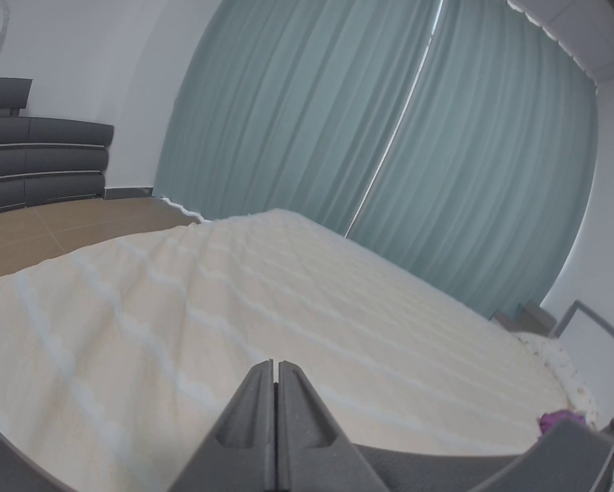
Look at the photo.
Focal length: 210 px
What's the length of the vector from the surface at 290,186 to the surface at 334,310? ~1.129 m.
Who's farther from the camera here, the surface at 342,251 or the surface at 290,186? The surface at 290,186.
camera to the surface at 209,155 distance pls ~1.410 m.
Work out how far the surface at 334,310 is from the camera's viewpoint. ~0.347 m.
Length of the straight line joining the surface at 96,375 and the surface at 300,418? ~0.157 m.
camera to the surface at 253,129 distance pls ~1.305 m.
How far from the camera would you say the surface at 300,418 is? ~0.056 m.
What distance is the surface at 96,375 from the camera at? ~0.087 m.
